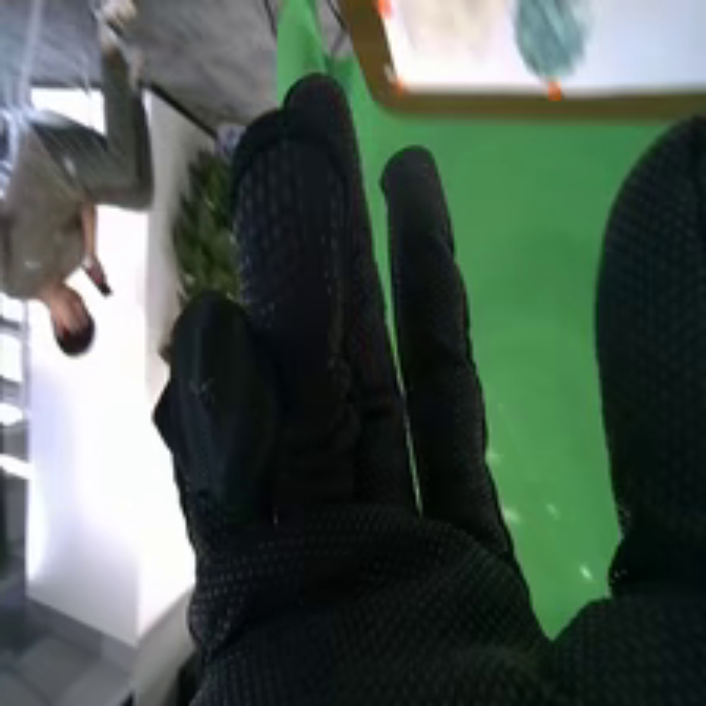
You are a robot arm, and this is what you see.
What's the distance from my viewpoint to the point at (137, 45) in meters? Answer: roughly 2.10m
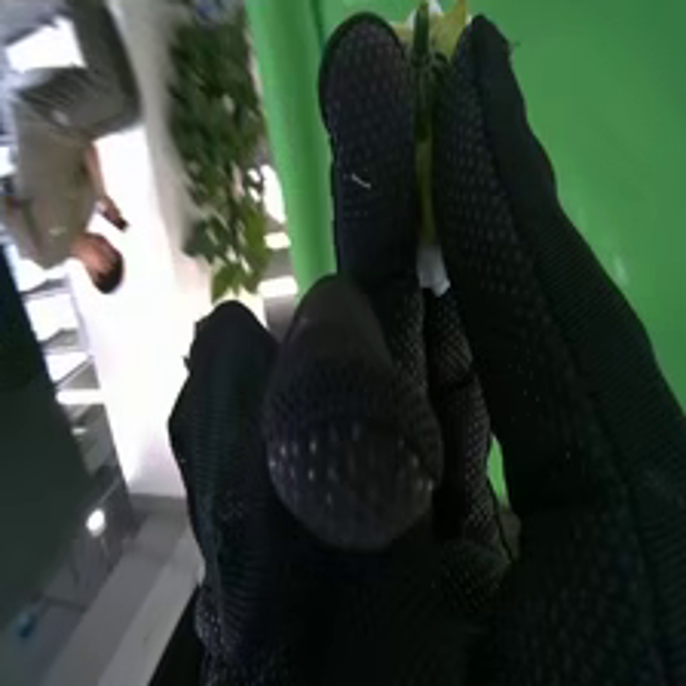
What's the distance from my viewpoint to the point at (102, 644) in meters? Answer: roughly 2.52m
